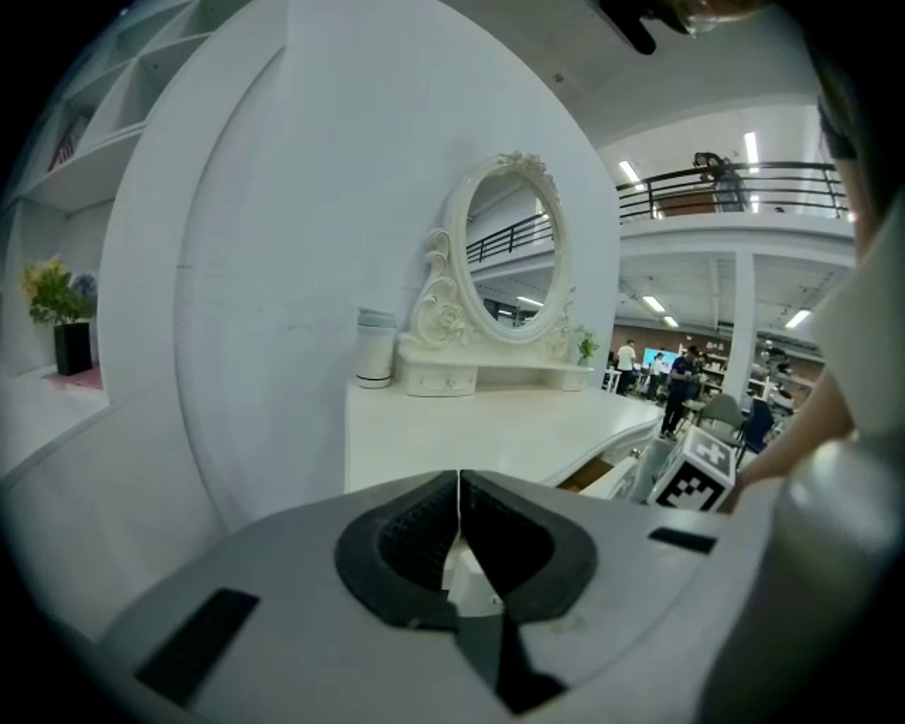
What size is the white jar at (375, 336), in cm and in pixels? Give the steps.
True size: about 16.2 cm
Edges: (372, 381), (378, 311)
Apparent size = sqrt((378 - 372)^2 + (381 - 311)^2) = 70 px
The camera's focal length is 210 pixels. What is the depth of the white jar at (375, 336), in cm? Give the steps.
Distance from the camera = focal length * true size / apparent size = 210 * 16.2 / 70 = 48.6 cm
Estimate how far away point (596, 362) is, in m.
1.08
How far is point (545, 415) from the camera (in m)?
0.46
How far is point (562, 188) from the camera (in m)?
0.74
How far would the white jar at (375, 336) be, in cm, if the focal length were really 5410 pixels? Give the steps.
Distance from the camera = focal length * true size / apparent size = 5410 * 16.2 / 70 = 1252.0 cm
